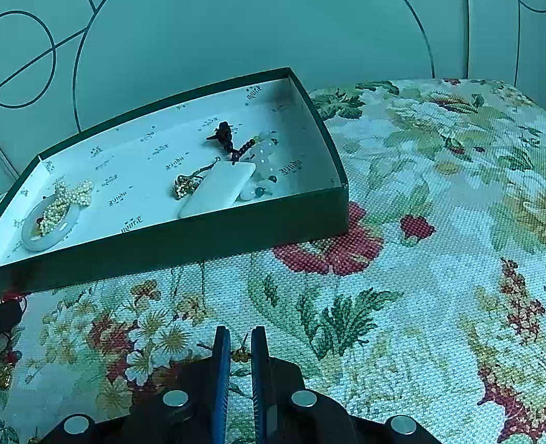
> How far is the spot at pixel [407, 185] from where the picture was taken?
I'd estimate 20.2 centimetres.
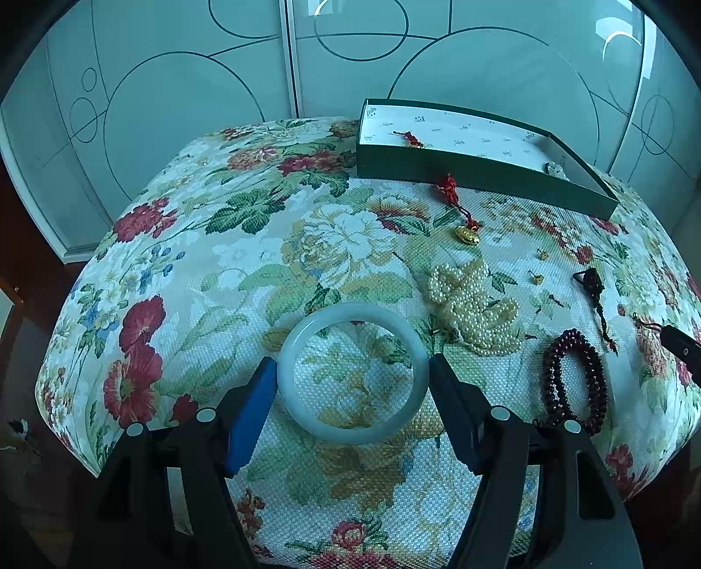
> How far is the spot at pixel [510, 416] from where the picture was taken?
I'd estimate 7.0 centimetres.
